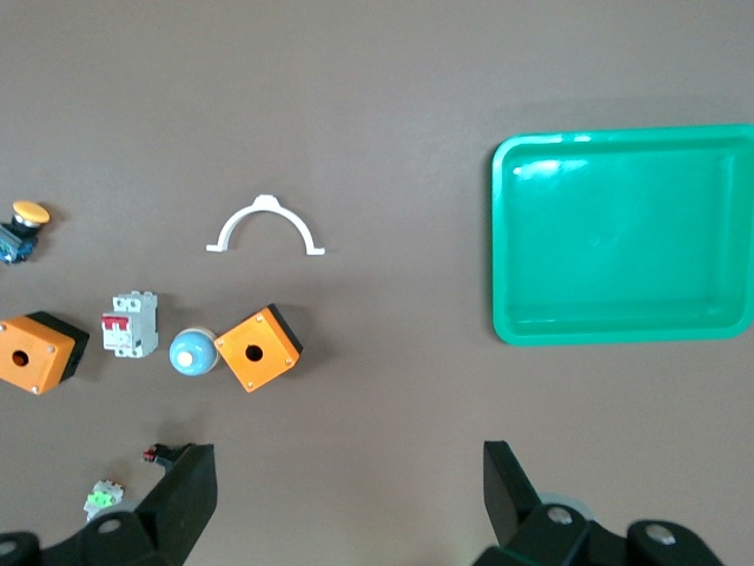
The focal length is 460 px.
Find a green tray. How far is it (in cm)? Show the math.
Position in the image: (621, 226)
Opposite edges: (621, 131), (626, 341)
Apparent size = √((626 − 621)² + (341 − 131)²) = 210 px
Physical size ≈ 26.0 cm
Depth = focal length × physical size ÷ apparent size = 460 × 26.0 ÷ 210 = 57.0 cm
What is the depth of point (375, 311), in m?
0.610
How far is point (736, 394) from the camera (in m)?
0.615
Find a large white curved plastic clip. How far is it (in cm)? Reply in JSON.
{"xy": [265, 203], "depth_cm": 57.7}
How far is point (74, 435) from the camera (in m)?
0.649
